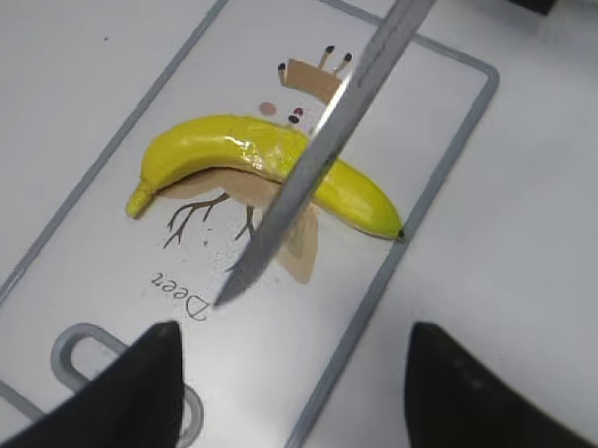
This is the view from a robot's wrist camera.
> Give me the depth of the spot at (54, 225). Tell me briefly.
The camera is separated from the spot at (54, 225) by 372mm.
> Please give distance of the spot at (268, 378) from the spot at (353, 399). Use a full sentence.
The actual distance between the spot at (268, 378) and the spot at (353, 399) is close to 53mm.
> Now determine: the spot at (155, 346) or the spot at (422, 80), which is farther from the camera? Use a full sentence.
Comparing the spot at (155, 346) with the spot at (422, 80), the object at greater depth is the spot at (422, 80).
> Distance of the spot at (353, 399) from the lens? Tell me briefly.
Measured from the camera, the spot at (353, 399) is 339mm away.
